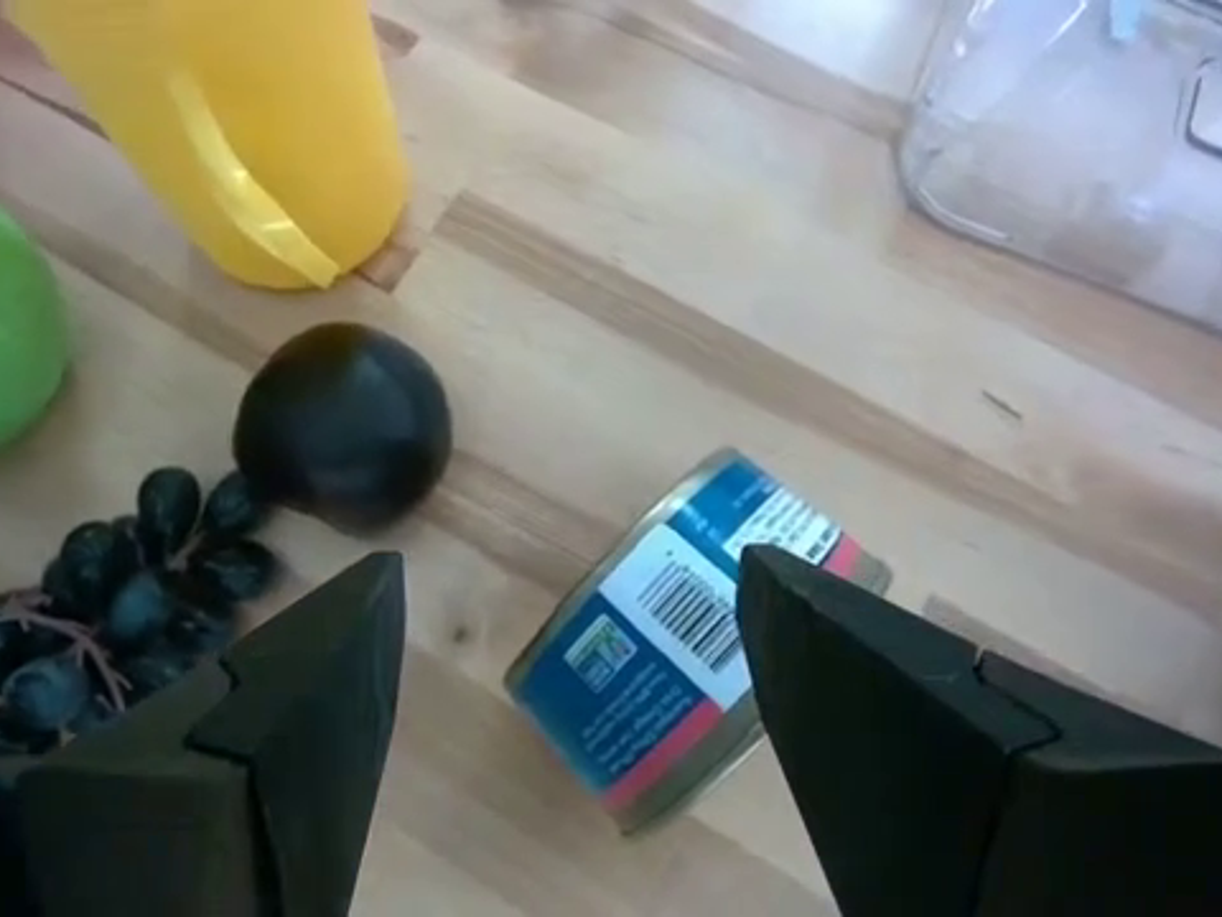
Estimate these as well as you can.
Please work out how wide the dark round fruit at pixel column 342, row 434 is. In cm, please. Approximately 5.2 centimeters.
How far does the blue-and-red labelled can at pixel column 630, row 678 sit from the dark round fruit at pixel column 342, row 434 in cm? That's roughly 9.0 centimeters.
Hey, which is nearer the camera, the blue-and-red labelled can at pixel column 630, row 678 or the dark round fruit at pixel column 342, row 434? The blue-and-red labelled can, it seems.
